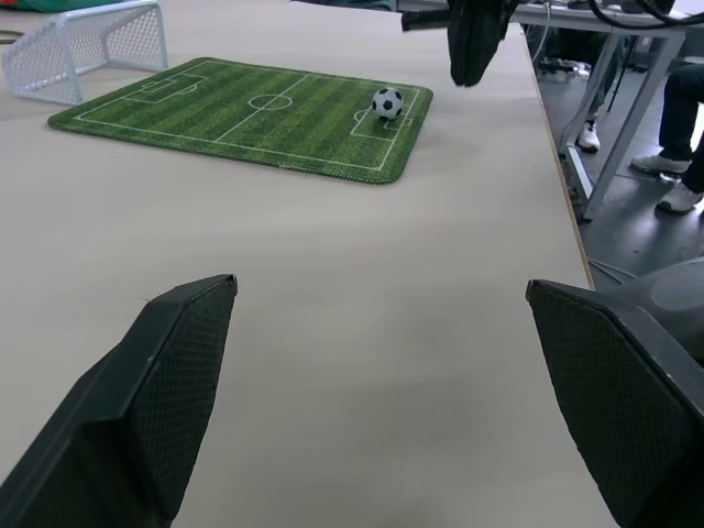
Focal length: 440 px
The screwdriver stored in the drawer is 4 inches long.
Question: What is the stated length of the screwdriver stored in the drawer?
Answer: 4 inches

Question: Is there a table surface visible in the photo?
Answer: Yes, there is.

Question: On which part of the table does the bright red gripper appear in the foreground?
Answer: The gripper jaws in the foreground are black, not bright red.

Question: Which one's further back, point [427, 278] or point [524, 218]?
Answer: point [524, 218]

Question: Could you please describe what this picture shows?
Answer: A miniature soccer setup with a green pitch mat, a small black-and-white ball and a white toy goal stands on a pale table, with dark gripper jaws in the foreground.

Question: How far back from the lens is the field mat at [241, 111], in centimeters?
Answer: 29.4

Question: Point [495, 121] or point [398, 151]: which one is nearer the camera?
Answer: point [398, 151]

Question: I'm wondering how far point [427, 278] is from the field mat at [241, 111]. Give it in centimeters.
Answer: 19.5

